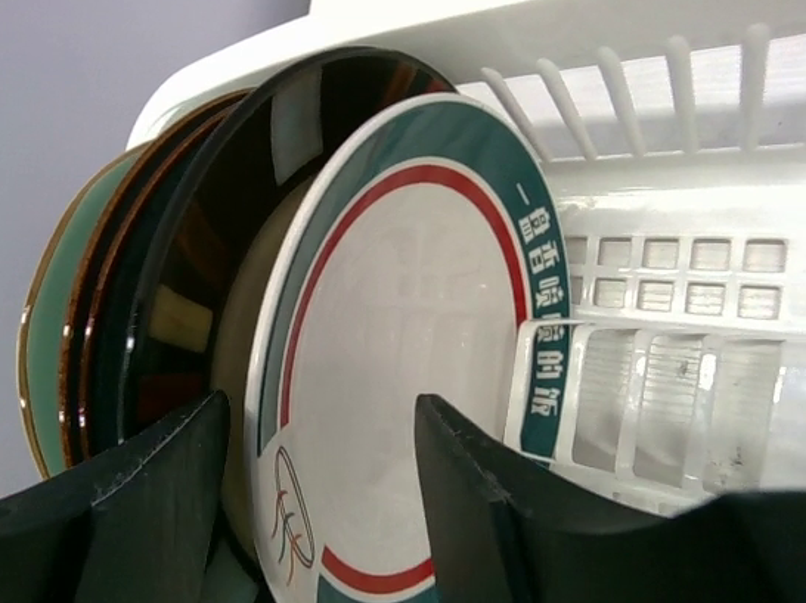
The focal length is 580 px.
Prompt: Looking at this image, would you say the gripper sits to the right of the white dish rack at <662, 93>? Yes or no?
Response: No.

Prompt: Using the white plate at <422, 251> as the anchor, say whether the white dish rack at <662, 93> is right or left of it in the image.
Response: right

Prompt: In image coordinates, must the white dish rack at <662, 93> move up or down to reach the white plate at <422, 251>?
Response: down

